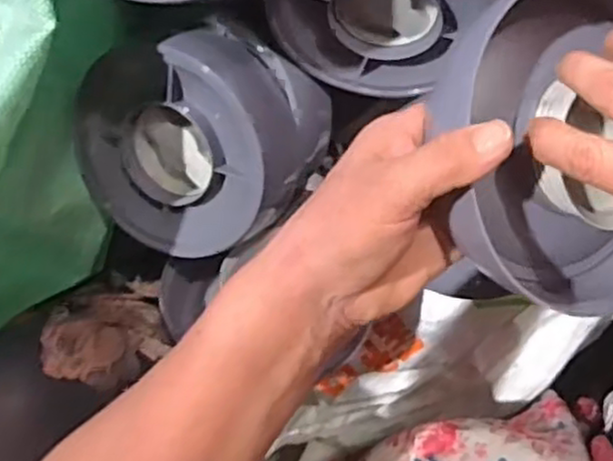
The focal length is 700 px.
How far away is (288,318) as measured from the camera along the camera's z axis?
1.030 feet

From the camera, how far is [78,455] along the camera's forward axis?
13.61 inches

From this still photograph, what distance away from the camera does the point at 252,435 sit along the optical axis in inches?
13.24

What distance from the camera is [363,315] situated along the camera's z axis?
32.1 cm

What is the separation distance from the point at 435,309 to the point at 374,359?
2.69 inches

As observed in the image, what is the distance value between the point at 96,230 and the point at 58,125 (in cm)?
8.6

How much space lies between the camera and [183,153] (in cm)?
52.1

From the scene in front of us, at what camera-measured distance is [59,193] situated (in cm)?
56.5

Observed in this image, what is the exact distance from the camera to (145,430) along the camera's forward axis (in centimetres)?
33.1

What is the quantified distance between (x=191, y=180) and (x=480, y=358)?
0.267 meters

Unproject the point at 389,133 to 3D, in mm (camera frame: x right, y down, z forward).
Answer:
(38, -44, 312)

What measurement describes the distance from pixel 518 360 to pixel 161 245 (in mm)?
285

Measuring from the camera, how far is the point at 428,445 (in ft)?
1.571

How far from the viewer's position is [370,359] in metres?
0.600

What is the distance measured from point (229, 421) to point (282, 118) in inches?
8.91

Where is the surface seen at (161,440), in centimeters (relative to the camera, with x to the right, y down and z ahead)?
(-5.6, 8.5, 32.7)

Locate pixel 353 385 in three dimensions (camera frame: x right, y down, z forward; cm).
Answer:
(4.6, 13.3, 63.9)

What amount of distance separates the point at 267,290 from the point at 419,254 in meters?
0.069
